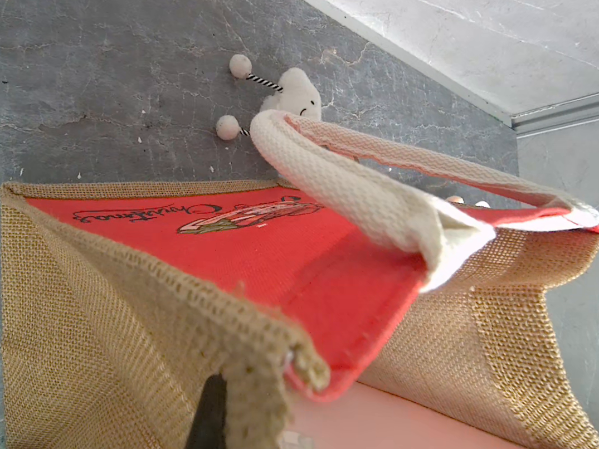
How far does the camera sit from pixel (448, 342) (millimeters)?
approx. 230mm
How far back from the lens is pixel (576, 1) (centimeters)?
approx. 50.4cm
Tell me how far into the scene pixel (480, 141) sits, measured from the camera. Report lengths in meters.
approx. 0.690m
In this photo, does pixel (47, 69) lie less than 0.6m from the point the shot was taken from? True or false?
true
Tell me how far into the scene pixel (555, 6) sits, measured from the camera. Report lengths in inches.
approx. 20.1in
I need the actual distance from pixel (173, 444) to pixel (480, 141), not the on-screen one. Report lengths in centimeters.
approx. 69.2cm
